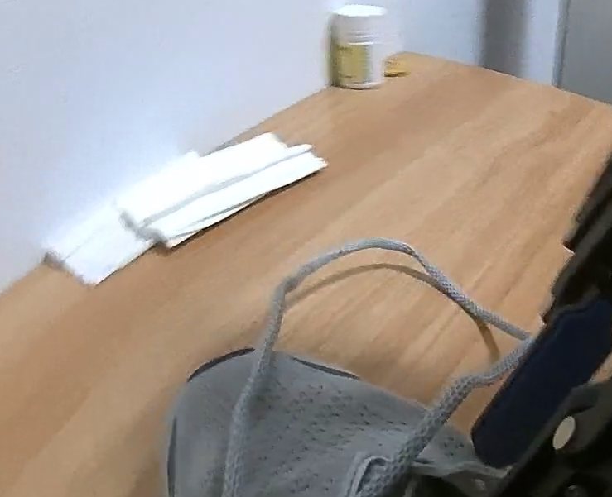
### i need the depth for the small white jar
No need to be exact. Say it as you would aloud.
Five hundred nineteen millimetres

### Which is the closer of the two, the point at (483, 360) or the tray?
No tray in this image

### Can you estimate how far the point at (611, 140) is from the point at (410, 380)? No need to be exact. Say it as you would aloud.
Three hundred nine millimetres

